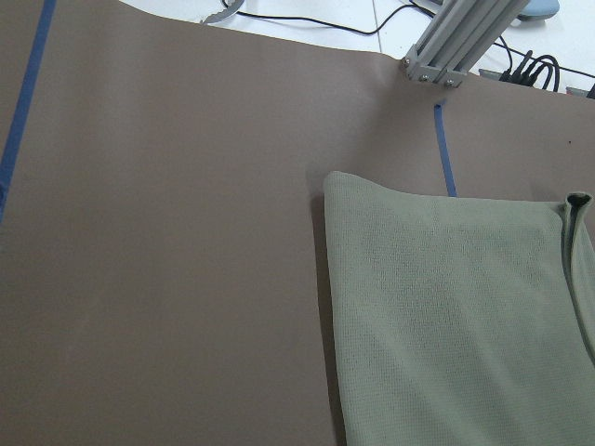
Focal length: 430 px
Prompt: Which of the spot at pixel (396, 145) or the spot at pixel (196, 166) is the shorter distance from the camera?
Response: the spot at pixel (196, 166)

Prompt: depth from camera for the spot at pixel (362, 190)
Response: 0.409 m

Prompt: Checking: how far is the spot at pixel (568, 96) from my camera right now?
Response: 0.566 m

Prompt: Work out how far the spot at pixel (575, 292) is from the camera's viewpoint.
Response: 0.434 m

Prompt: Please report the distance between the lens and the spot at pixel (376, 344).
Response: 0.352 m

